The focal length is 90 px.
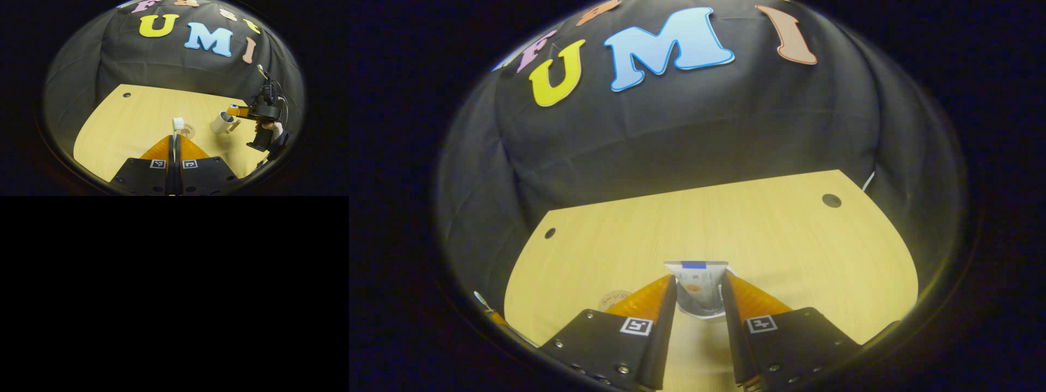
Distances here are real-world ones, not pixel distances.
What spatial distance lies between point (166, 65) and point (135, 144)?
66.7 centimetres

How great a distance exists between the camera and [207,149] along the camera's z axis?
0.309 meters

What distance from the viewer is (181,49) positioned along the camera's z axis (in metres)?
0.592

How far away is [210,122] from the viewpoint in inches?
17.96

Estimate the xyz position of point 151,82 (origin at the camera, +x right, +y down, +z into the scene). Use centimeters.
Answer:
(-20.9, -18.0, 75.3)

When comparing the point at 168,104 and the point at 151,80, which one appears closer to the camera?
the point at 168,104

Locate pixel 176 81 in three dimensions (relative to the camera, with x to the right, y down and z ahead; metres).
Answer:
(0.016, -0.190, 0.743)

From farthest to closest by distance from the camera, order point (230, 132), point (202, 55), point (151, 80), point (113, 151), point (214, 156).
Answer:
point (151, 80), point (202, 55), point (230, 132), point (214, 156), point (113, 151)

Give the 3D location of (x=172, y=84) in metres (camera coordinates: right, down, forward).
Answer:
(-0.015, -0.158, 0.762)

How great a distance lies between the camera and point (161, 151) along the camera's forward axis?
9.1 centimetres

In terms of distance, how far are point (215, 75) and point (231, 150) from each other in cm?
67.6

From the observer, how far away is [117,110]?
1.407 feet

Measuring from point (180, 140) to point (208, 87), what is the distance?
739 millimetres

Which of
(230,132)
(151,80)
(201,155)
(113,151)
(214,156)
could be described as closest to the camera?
(201,155)

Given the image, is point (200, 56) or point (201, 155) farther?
point (200, 56)

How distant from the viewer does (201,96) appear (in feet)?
2.280

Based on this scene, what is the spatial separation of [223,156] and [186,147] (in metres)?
0.350

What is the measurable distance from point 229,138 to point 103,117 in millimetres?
703

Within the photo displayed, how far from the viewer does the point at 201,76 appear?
0.709 m

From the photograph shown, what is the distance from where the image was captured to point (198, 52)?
60.1 cm

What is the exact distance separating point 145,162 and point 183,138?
7.8cm

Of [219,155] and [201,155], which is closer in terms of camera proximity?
[201,155]

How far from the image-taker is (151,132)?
359 mm
